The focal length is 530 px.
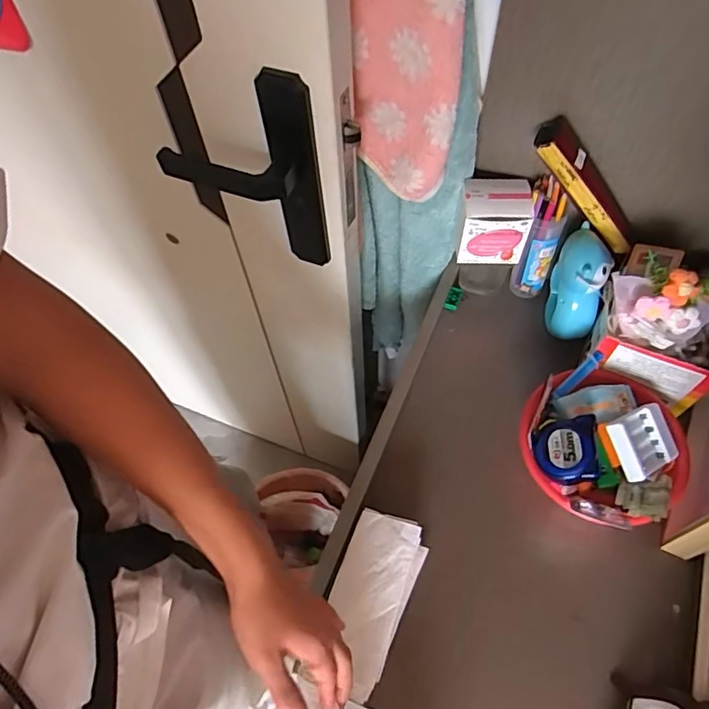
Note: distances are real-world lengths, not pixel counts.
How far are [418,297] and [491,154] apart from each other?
0.215 metres

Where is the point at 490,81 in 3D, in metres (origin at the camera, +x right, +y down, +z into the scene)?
(0.148, -0.294, 0.562)

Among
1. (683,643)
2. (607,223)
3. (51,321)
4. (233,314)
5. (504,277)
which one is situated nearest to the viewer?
(51,321)

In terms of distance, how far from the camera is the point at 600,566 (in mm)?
542

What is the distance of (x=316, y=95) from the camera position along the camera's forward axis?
0.447 m

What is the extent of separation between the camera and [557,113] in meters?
0.544

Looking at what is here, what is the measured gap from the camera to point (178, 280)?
0.780 meters

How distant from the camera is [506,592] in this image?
540 mm

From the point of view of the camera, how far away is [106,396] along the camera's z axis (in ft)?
1.118

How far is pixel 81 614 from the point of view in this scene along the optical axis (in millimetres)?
299

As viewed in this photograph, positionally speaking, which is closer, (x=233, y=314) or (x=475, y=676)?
(x=475, y=676)

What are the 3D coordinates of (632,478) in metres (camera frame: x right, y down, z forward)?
(0.279, 0.124, 0.512)

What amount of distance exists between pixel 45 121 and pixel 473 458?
2.070 feet

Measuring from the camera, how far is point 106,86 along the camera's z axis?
544mm

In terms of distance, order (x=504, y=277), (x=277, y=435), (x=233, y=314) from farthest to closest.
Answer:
(x=277, y=435)
(x=233, y=314)
(x=504, y=277)

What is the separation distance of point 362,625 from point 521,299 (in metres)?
0.457

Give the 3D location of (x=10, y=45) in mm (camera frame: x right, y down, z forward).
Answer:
(-335, -302, 534)

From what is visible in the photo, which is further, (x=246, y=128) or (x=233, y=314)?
(x=233, y=314)

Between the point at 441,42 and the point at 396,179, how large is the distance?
153 mm

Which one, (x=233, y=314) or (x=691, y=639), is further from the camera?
(x=233, y=314)

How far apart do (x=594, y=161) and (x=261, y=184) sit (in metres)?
0.358

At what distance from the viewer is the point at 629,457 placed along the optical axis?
0.513m

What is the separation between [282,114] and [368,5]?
0.389 ft
